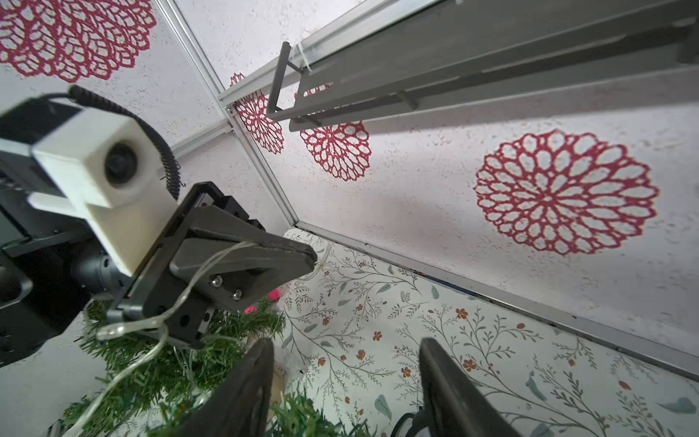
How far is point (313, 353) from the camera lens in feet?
1.499

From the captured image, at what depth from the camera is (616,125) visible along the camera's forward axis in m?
0.225

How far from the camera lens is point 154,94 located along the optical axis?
0.617 m

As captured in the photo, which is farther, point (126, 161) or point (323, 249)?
point (323, 249)

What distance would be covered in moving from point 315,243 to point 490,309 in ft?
1.550

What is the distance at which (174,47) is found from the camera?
62.8cm

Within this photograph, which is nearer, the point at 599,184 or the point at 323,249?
the point at 599,184

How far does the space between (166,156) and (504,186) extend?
37.0 centimetres

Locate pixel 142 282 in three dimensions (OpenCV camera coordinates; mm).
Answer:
(-124, 39, 147)

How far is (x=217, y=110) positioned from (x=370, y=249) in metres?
0.578

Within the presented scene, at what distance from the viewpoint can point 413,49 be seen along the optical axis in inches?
9.55

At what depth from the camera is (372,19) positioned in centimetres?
27.8

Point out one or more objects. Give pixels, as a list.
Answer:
- string light (186, 293)
- tree (158, 363)

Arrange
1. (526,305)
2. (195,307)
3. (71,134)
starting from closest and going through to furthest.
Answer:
(71,134) < (195,307) < (526,305)

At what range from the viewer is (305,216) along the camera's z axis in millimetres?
853

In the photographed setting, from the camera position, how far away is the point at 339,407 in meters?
0.370

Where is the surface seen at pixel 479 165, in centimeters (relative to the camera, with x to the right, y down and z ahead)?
(18.3, -6.3, 33.7)

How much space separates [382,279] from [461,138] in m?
0.309
